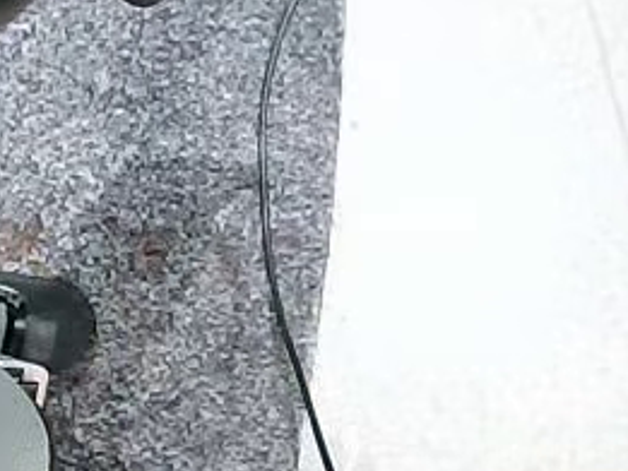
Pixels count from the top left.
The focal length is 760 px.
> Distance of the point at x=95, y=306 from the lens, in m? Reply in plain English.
I'd estimate 0.503 meters.
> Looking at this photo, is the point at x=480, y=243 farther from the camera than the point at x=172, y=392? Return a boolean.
True
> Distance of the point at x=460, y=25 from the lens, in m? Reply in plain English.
The depth is 0.607 meters.
